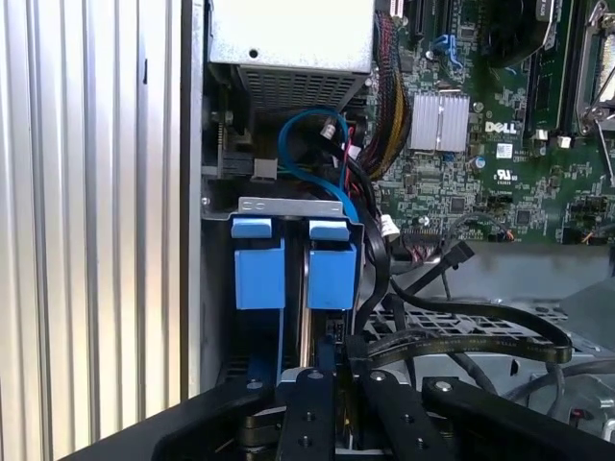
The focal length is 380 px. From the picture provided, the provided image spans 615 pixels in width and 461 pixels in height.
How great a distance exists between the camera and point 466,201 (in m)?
0.31

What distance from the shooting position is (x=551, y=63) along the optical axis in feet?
0.91

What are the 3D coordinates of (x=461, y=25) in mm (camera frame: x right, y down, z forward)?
(117, -160, 287)

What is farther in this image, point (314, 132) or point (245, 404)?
point (314, 132)

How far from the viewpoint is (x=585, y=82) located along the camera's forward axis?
0.982 ft

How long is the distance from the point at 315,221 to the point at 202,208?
4.7 centimetres

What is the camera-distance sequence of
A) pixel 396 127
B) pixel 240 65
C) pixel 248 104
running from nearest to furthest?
pixel 240 65, pixel 248 104, pixel 396 127

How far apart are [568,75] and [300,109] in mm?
222

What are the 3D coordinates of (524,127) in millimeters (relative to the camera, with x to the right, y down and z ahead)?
(173, -86, 301)

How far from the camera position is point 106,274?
0.31 metres

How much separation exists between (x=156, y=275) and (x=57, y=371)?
0.382 feet

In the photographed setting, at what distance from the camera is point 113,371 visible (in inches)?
12.47

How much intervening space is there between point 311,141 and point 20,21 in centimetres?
24.4

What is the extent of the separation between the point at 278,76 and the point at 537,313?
307 millimetres

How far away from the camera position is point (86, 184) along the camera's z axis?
0.30m

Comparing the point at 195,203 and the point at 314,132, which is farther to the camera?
the point at 314,132

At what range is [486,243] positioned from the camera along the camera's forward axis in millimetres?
326

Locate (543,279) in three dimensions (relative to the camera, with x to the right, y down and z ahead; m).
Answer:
(0.210, 0.040, 0.335)

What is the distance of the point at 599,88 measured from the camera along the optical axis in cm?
30.1

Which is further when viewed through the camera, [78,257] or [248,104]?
[78,257]

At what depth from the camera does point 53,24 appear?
28.3cm

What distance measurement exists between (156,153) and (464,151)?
0.24 meters

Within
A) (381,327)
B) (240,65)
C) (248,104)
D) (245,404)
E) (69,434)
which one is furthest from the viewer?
(69,434)
